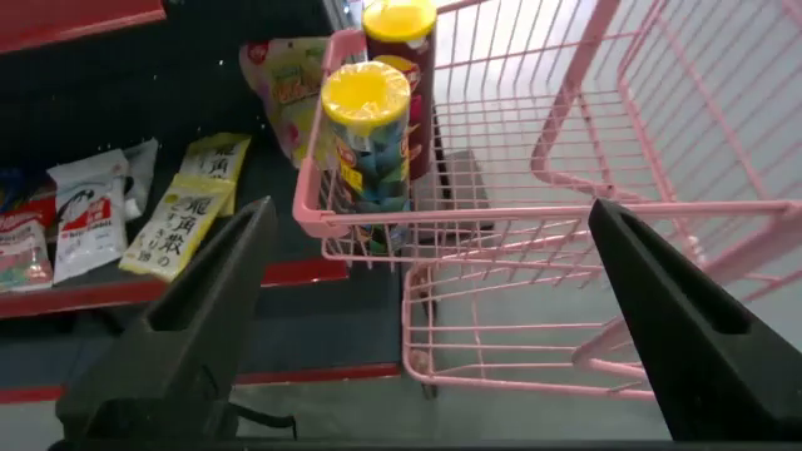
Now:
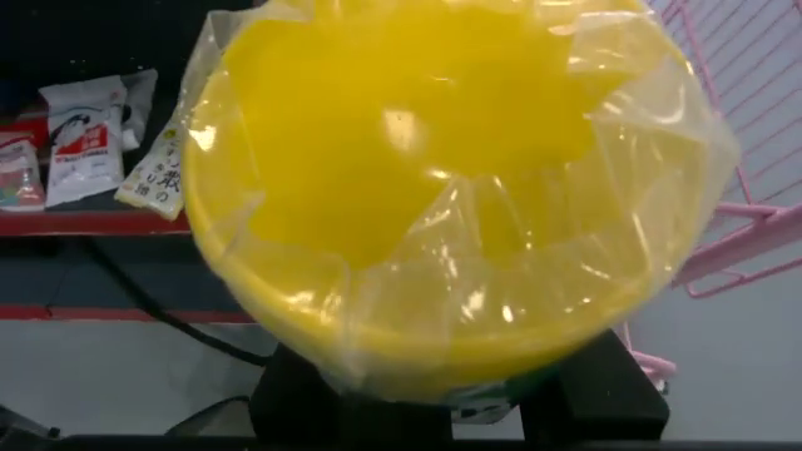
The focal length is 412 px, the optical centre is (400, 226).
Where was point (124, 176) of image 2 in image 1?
[127, 244]
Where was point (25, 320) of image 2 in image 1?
[42, 401]
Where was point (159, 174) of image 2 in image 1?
[161, 239]
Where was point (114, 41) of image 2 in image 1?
[116, 118]
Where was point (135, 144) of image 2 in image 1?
[138, 213]
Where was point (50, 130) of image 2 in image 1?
[57, 208]
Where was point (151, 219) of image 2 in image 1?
[153, 285]
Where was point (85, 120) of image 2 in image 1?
[90, 195]
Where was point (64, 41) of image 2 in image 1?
[70, 124]
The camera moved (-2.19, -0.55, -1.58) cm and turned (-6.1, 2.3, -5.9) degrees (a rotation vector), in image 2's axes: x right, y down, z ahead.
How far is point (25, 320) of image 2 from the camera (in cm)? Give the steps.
In image 1: (42, 401)
Lens distortion: small
Corrected for the turn = (42, 401) rotated by (6.1, -2.3, 5.9) degrees = (11, 319)
Disparity in x = 11 - 25 = -14 px
Pixels from centre = 11 - 400 = -389 px
Depth = (focal length * move right - pixels from centre * move ahead) / disparity = (412 * (-2.19) - (-389) * (-1.58)) / (-14) = (-902.28 - 614.62) / (-14) = -1516.9 / (-14) = 108.4 cm
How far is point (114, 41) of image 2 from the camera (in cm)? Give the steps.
In image 1: (116, 118)
Lens distortion: small
Corrected for the turn = (116, 118) rotated by (6.1, -2.3, 5.9) degrees = (95, 34)
Disparity in x = 95 - 114 = -19 px
Pixels from centre = 95 - 400 = -305 px
Depth = (focal length * move right - pixels from centre * move ahead) / disparity = (412 * (-2.19) - (-305) * (-1.58)) / (-19) = (-902.28 - 481.9) / (-19) = -1384.18 / (-19) = 72.9 cm
